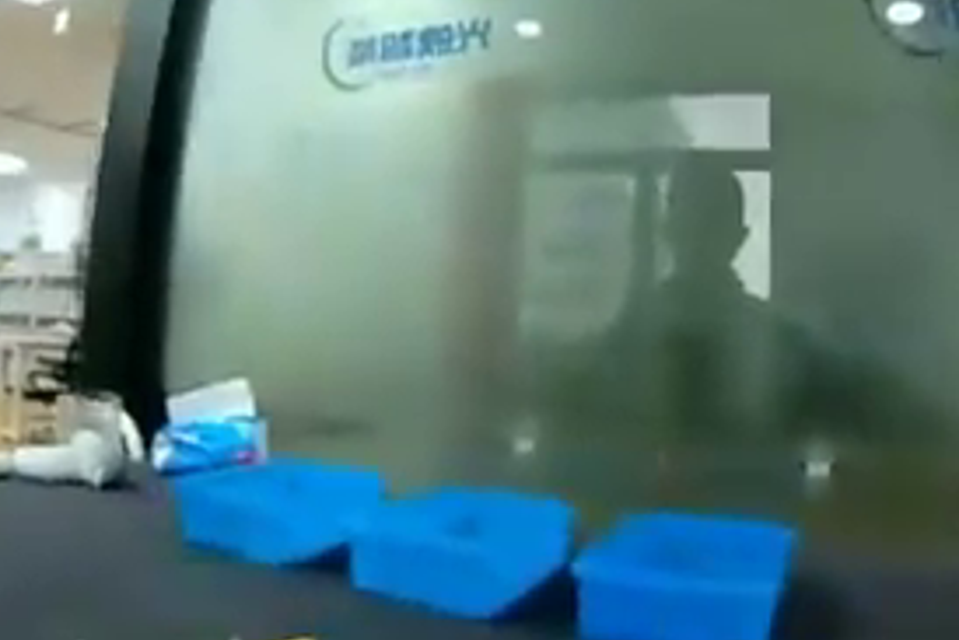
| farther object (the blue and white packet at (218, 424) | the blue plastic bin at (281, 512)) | the blue and white packet |
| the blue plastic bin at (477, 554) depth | 444 millimetres |
